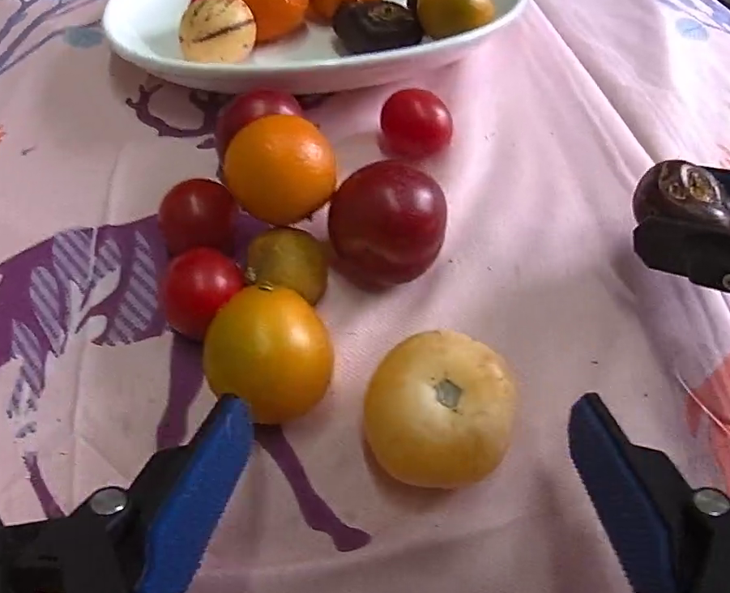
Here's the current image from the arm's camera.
### Is pixel [481, 570] set back farther from the camera than pixel [374, 174]? Answer yes or no.
no

### Q: distance between pixel [345, 214] and pixel [238, 332] in centimeters? Just the number.
5.1

### Not the pixel distance, the real one: how far is pixel [208, 492] from pixel [36, 313] in centimeters? Just the number.
13.1

### Of pixel [238, 332] and pixel [345, 214], which is a longer way from the camera?
pixel [345, 214]

### Which has the lower depth value, pixel [208, 492] or pixel [36, 313]?
pixel [208, 492]

### Find the real distance, not the image one, between pixel [374, 174] and pixel [481, 570]. Use centimeters. Just the number.
12.3

